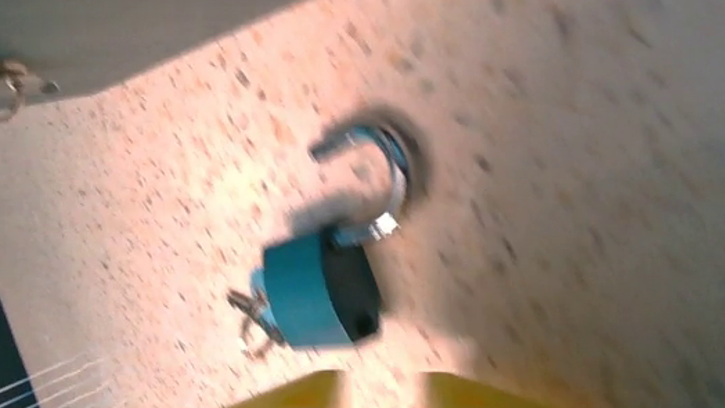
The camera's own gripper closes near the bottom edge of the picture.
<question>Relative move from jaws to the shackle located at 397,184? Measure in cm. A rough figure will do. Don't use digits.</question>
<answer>right zero centimetres, up three centimetres, forward two centimetres</answer>
